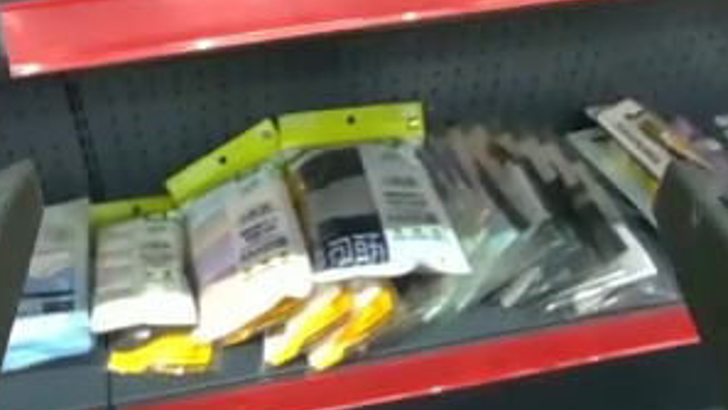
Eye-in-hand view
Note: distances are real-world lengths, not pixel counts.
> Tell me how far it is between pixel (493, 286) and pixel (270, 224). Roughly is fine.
About 23 centimetres apart.
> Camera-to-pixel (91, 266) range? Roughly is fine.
Roughly 81 centimetres.
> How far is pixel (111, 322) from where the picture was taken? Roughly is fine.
It's roughly 75 centimetres from the lens.
